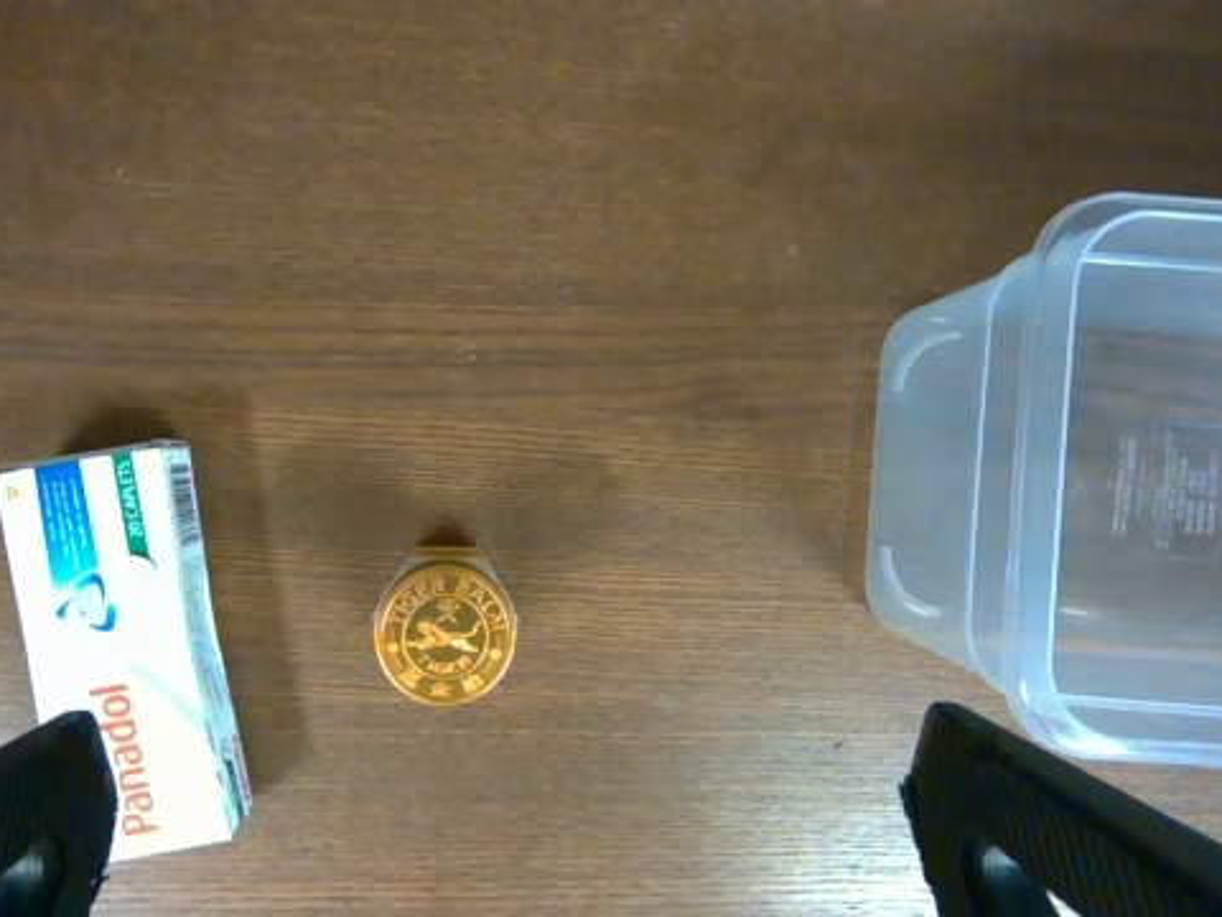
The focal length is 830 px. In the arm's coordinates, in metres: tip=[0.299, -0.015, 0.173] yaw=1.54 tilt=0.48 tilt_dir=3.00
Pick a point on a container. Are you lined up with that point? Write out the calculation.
Container: at (1103, 518)
Spot straight below the gripper: (488, 594)
Offset right in the picture ≈ 0.222 m
Offset up in the picture ≈ 0.020 m
Picture right, in the arm's axes = (cos(yaw), sin(yaw)) = (cos(1.54), sin(1.54)) = (0.031, 1.000)
Picture up, in the arm's axes = (-sin(yaw), cos(yaw)) = (-1.000, 0.031)
Move = offset right × picture right + offset up × picture up = 0.222 × (0.031, 1.000) + 0.020 × (-1.000, 0.031) = (-0.013, 0.223) m
Goal = tip + move = (0.299, -0.015) + (-0.013, 0.223) = (0.286, 0.208) m
Length of the move = √((-0.013)² + 0.223²) = 0.223 m
Lined up (within 0.02 m)? 0.223 ≥ 0.02, so no
